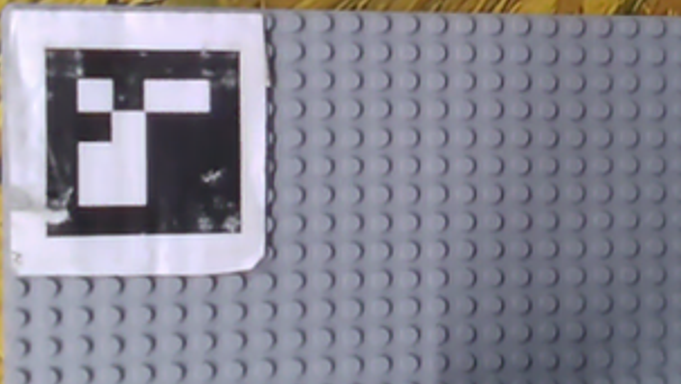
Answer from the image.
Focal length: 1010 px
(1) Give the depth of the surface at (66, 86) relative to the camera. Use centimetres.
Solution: Somewhere near 28.2cm.
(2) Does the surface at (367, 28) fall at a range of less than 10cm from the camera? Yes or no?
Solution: No.
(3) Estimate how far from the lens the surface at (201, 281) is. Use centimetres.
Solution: About 28.5cm.
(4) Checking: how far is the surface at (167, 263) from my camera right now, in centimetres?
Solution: It's about 28.4cm away.
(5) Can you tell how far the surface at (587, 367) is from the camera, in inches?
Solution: 11.3in or so.
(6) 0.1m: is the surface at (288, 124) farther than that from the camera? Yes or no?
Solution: Yes.
